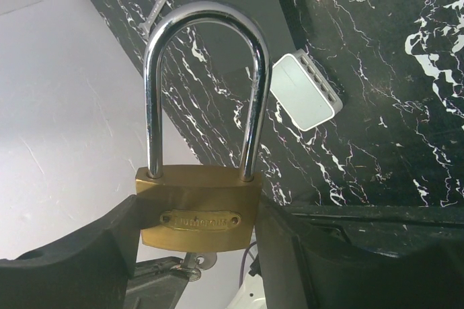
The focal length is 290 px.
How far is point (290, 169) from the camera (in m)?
0.54
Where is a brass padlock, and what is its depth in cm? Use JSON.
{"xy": [200, 198], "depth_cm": 12.9}
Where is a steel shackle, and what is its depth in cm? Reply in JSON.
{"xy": [182, 16], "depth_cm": 9.4}
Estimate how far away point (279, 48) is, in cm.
37.6
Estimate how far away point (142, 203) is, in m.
0.13
